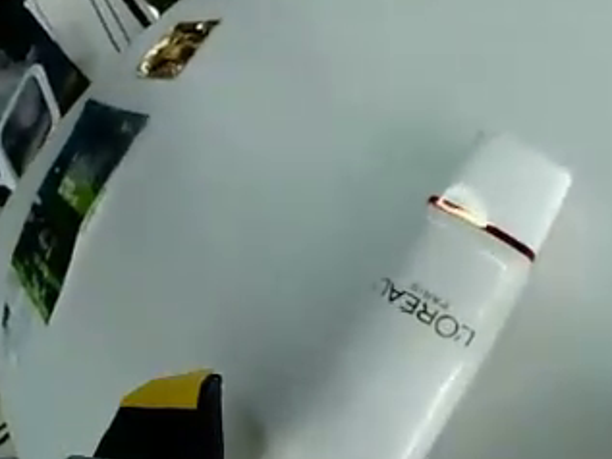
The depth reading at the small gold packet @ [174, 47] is 12 in.
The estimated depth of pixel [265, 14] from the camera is 10 in.
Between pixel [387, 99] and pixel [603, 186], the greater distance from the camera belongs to pixel [387, 99].
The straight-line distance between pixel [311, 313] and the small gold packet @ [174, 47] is 10 in.
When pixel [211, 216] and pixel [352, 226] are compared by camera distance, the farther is pixel [211, 216].
